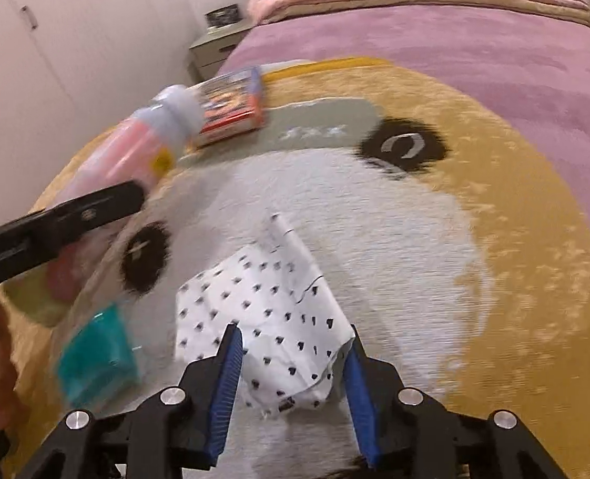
Q: please estimate depth for the teal packet @ (99, 353)
(Unit: meters)
A: 0.136 meters
Q: The round rug @ (529, 232) or the point at (449, 128), farther from camera?
A: The point at (449, 128)
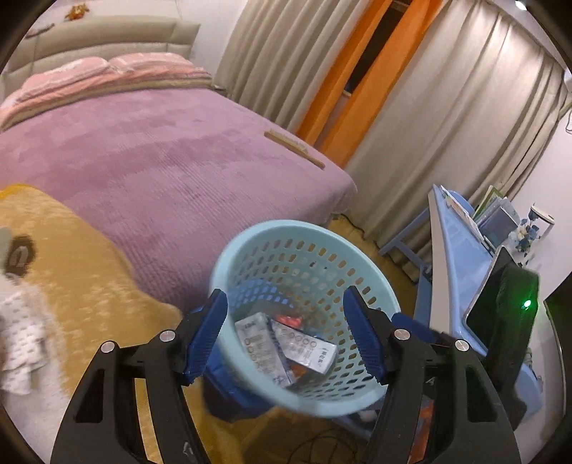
Q: please estimate depth for the blue desk @ (454, 243)
(Unit: meters)
A: 0.576 meters
Q: The basket @ (250, 250) or the bed @ (161, 161), farther from camera?
A: The bed
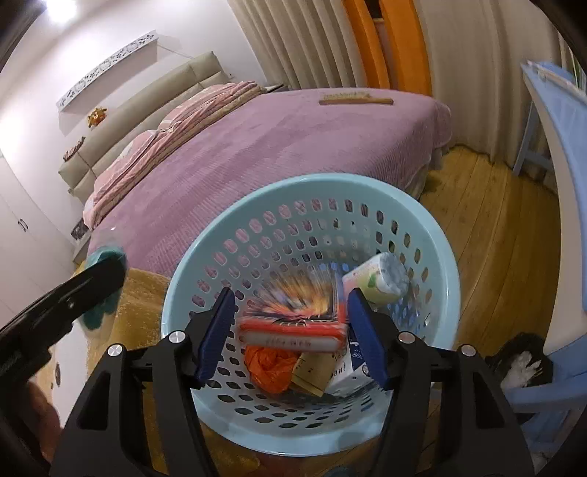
Q: please estimate depth for the pale green packet @ (378, 281)
(Unit: meters)
A: 0.192 meters
Q: The white carton @ (354, 363) or the wooden brush @ (356, 98), farther from camera?
A: The wooden brush
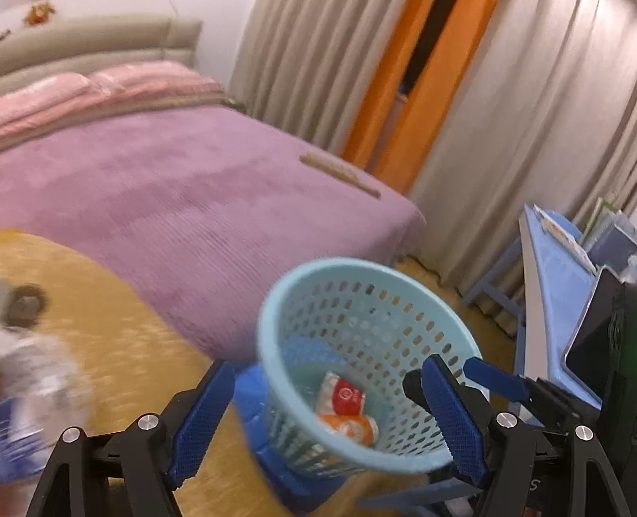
Q: please estimate depth for the point at (396, 179)
(Unit: meters)
A: 1.738 meters
Q: The pale blue basket @ (281, 297) or the blue stool @ (300, 485), farther from camera?
A: The blue stool
